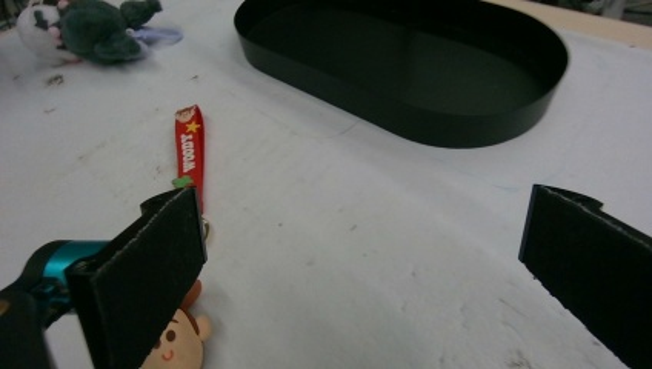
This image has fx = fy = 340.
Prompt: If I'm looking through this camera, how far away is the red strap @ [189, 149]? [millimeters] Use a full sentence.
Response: The camera is separated from the red strap @ [189, 149] by 239 mm.

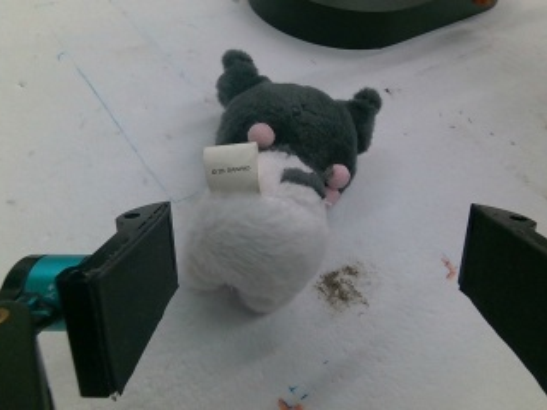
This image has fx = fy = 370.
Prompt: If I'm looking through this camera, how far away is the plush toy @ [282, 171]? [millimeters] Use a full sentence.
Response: The camera is separated from the plush toy @ [282, 171] by 130 mm.

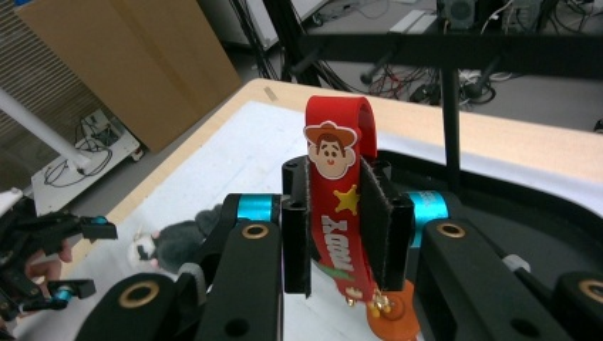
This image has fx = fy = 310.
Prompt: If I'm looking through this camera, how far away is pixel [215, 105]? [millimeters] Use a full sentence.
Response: The camera is separated from pixel [215, 105] by 2050 mm.

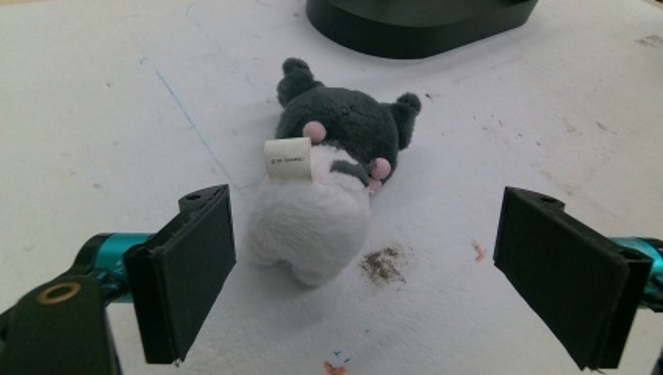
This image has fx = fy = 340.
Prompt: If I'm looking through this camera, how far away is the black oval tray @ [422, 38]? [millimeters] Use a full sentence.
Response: The camera is separated from the black oval tray @ [422, 38] by 288 mm.

